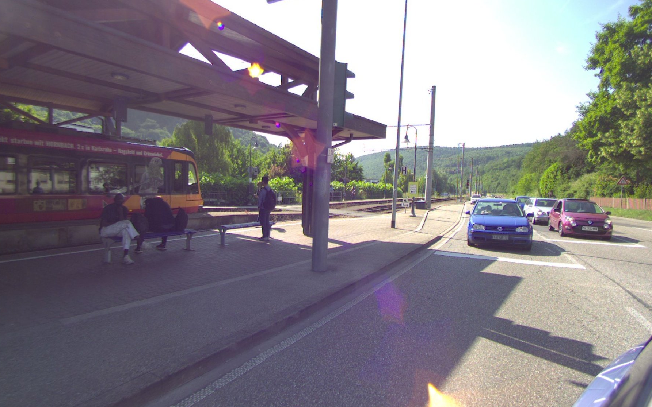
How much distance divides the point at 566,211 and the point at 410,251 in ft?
31.5

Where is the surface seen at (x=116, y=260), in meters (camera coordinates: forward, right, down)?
(6.62, -3.87, 1.01)

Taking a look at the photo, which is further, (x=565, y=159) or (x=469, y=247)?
(x=565, y=159)

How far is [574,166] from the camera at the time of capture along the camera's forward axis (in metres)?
66.7

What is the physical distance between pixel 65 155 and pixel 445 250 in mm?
12903

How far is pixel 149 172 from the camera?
15.1 m

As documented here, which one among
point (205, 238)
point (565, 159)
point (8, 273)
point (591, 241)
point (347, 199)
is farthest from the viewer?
point (565, 159)

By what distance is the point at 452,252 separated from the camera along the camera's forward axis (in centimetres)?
938

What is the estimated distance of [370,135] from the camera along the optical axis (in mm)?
12126

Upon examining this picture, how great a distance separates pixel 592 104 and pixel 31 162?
34.9 metres

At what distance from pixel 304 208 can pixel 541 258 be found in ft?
63.2

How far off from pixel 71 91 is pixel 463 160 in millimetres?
65774

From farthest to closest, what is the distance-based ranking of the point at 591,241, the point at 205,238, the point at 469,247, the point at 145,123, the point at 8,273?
the point at 591,241 > the point at 469,247 > the point at 205,238 > the point at 145,123 > the point at 8,273

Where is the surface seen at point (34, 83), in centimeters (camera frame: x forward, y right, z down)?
(641, -528, -209)

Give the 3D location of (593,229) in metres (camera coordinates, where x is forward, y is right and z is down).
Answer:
(13.70, 9.92, 0.92)

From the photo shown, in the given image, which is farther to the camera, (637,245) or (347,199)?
(347,199)

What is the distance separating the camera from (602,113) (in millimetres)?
25660

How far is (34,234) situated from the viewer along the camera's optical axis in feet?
33.2

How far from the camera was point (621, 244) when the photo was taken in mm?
11600

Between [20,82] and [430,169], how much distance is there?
30.5m

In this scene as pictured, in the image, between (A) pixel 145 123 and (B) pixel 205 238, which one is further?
(B) pixel 205 238

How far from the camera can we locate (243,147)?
54.7 meters

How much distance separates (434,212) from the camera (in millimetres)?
26363
